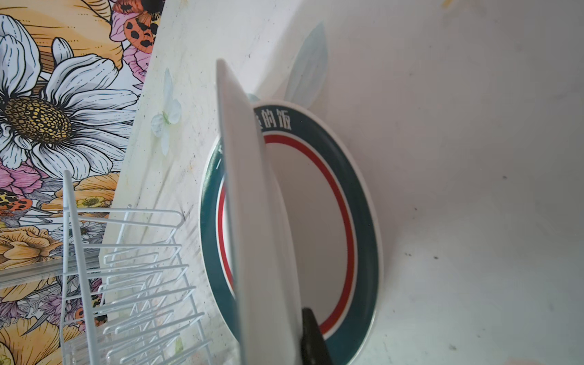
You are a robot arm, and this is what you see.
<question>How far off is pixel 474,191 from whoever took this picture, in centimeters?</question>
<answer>10.3</answer>
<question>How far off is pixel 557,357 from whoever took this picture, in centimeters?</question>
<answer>8.7</answer>
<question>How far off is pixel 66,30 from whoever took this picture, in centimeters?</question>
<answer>32.3</answer>
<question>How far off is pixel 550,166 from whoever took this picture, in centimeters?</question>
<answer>8.8</answer>
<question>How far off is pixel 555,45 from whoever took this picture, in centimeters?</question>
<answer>8.7</answer>
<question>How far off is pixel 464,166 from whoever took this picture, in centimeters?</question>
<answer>10.5</answer>
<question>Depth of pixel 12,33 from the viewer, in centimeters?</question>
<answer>30.0</answer>
